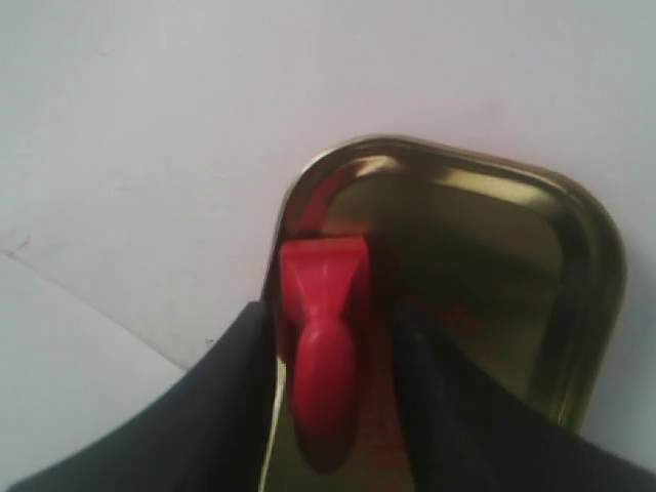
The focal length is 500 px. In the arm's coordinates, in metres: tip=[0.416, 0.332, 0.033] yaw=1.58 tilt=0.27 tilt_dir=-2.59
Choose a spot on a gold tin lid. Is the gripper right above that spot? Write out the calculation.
Gold tin lid: pixel (492, 235)
Where the gripper would land: (333, 364)
Gap right in the image ~ 0.038 m
Gap up in the image ~ 0.030 m
Image right, in the arm's axes = (cos(yaw), sin(yaw)) = (cos(1.58), sin(1.58)) = (-0.009, 1.000)
Image up, in the arm's axes = (-sin(yaw), cos(yaw)) = (-1.000, -0.009)
Move = gap right * image right + gap up * image up = 0.038 * (-0.009, 1.000) + 0.030 * (-1.000, -0.009) = (-0.030, 0.038) m
Target = tip + move = (0.416, 0.332) + (-0.030, 0.038) = (0.386, 0.370) m
Distance to move = sqrt((-0.030)**2 + 0.038**2) = 0.048 m
Lined up (within 0.02 m)? 0.048 >= 0.02, so no
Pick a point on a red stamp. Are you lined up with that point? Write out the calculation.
Red stamp: pixel (323, 306)
Where the gripper would land: (333, 364)
Gap right in the image ~ 0.000 m
Gap up in the image ~ 0.019 m
Image right, in the arm's axes = (cos(yaw), sin(yaw)) = (cos(1.58), sin(1.58)) = (-0.009, 1.000)
Image up, in the arm's axes = (-sin(yaw), cos(yaw)) = (-1.000, -0.009)
Move = gap right * image right + gap up * image up = 0.000 * (-0.009, 1.000) + 0.019 * (-1.000, -0.009) = (-0.019, 0.000) m
Target = tip + move = (0.416, 0.332) + (-0.019, 0.000) = (0.397, 0.332) m
Distance to move = sqrt((-0.019)**2 + 0.000**2) = 0.019 m
Lined up (within 0.02 m)? 0.019 < 0.02, so yes
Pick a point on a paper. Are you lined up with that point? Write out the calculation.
Paper: pixel (72, 390)
Where the gripper would land: (333, 364)
Gap right in the image ~ -0.078 m
Gap up in the image ~ -0.021 m
Image right, in the arm's axes = (cos(yaw), sin(yaw)) = (cos(1.58), sin(1.58)) = (-0.009, 1.000)
Image up, in the arm's axes = (-sin(yaw), cos(yaw)) = (-1.000, -0.009)
Move = gap right * image right + gap up * image up = -0.078 * (-0.009, 1.000) + (-0.021) * (-1.000, -0.009) = (0.022, -0.078) m
Target = tip + move = (0.416, 0.332) + (0.022, -0.078) = (0.438, 0.254) m
Distance to move = sqrt(0.022**2 + (-0.078)**2) = 0.081 m
Lined up (within 0.02 m)? 0.081 >= 0.02, so no
